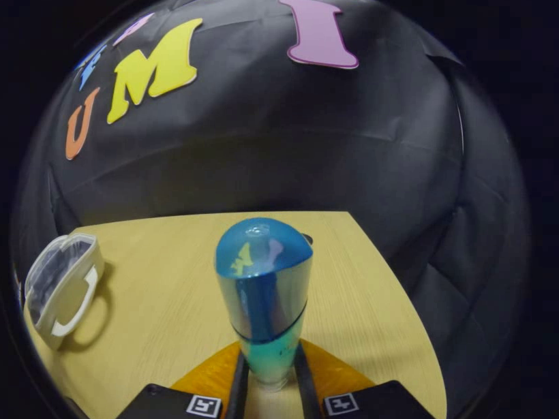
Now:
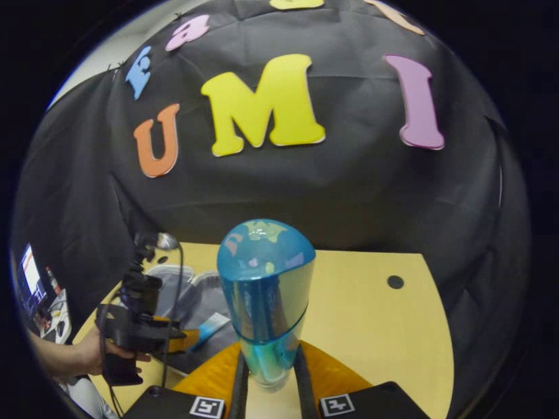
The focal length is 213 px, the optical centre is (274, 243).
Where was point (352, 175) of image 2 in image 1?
[229, 109]
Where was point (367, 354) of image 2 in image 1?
[220, 348]
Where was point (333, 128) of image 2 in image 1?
[206, 65]
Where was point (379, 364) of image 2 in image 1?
hidden
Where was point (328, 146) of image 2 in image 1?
[198, 83]
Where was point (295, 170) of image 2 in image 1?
[170, 118]
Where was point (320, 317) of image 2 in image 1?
[169, 285]
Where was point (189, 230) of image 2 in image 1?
[91, 209]
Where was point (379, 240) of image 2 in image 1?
[281, 192]
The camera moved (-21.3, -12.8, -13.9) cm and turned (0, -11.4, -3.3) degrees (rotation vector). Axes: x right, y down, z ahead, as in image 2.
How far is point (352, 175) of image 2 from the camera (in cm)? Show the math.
Same point in image 1: (229, 109)
Lens distortion: too large to triangulate
Estimated depth ≈ 52.3 cm
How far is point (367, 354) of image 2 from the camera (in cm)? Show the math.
Same point in image 1: (220, 348)
Lens distortion: too large to triangulate
Estimated depth ≈ 35.0 cm
